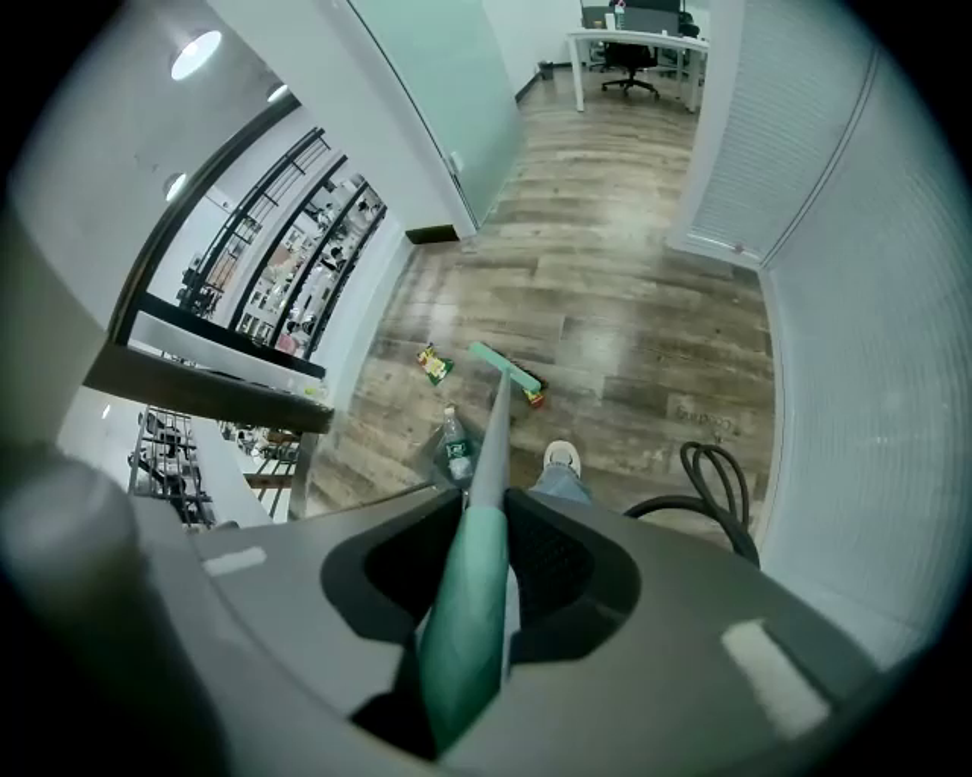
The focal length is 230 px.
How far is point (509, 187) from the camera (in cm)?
110.8
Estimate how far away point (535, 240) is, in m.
0.938
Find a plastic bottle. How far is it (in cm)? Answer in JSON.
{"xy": [457, 443], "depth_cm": 74.1}
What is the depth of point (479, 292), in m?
0.948
